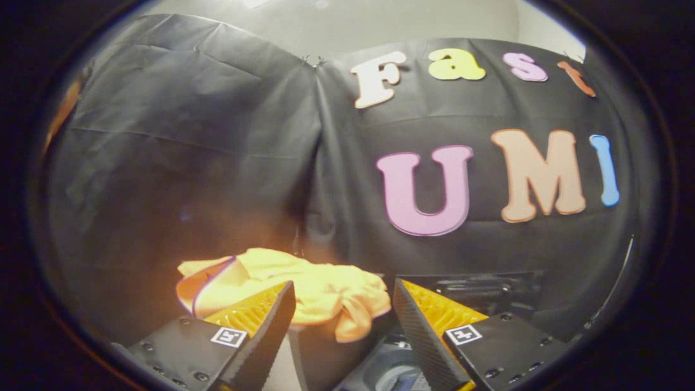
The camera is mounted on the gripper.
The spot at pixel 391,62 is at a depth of 68.3 cm.
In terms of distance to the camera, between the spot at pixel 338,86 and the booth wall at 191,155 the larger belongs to the spot at pixel 338,86.
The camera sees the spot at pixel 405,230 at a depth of 61.6 cm.
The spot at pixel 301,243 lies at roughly 72.1 cm from the camera.
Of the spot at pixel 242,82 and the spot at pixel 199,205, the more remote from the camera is the spot at pixel 242,82.
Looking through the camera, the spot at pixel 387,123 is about 66.3 cm away.
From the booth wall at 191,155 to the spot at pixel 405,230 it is 67.8 cm.
